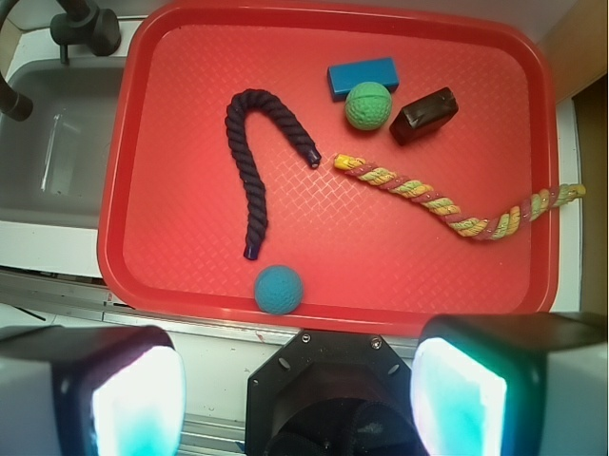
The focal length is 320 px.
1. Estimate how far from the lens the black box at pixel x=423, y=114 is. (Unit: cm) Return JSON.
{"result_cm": 23.7}
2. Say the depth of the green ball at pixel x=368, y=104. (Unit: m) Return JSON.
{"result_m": 0.251}
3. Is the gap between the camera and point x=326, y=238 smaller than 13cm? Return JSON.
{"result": false}
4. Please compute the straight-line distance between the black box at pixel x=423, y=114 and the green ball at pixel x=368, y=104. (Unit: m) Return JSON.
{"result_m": 0.044}
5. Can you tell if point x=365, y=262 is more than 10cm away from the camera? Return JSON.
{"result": true}
